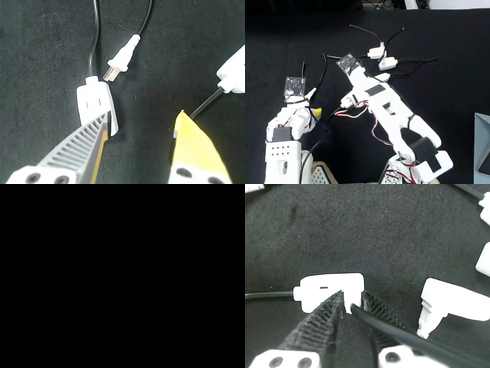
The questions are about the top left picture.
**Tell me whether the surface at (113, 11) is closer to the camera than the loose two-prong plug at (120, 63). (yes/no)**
No

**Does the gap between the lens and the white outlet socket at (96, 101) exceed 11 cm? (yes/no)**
Yes

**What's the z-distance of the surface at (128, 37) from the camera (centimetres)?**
17.7 cm

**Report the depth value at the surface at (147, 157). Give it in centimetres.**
16.2 cm

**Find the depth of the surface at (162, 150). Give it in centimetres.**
16.2 cm

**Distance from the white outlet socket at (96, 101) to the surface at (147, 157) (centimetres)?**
7.1 cm

